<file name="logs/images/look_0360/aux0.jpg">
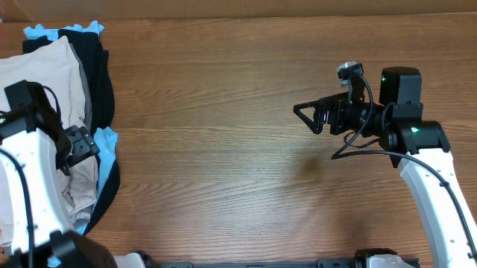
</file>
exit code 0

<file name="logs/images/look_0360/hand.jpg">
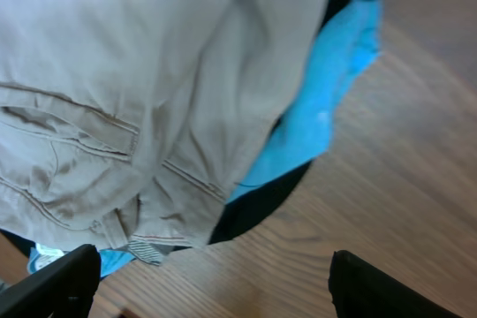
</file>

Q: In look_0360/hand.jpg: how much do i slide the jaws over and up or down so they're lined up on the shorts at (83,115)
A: Correction is 8.2 cm to the left and 2.0 cm up.
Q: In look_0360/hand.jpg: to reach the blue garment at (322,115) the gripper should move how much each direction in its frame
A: Move 7.2 cm to the right, 1.4 cm up and 11.9 cm forward.
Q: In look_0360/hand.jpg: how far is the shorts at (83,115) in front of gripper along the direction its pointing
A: Estimated 9.9 cm.
